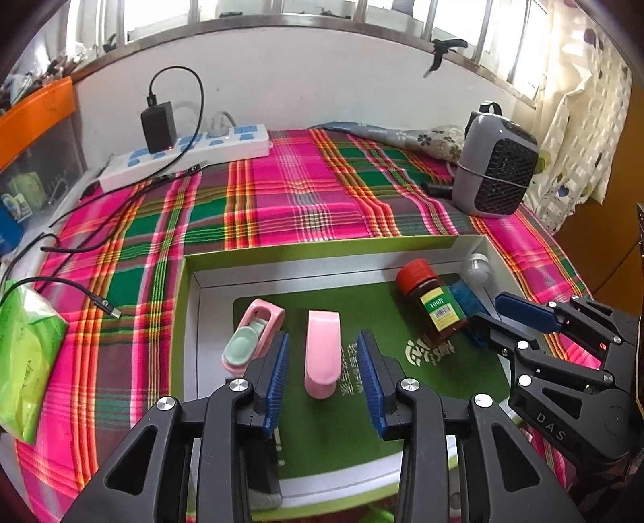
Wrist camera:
Query: Which is more close to camera, the plaid-covered desk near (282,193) or the pink clip?
Result: The pink clip.
Query: How far is the pale green insert near (252,336) from the plaid-covered desk?
Result: 16.7 cm.
Query: Does the pink clip measure less than 3 cm from side to side?
Result: Yep.
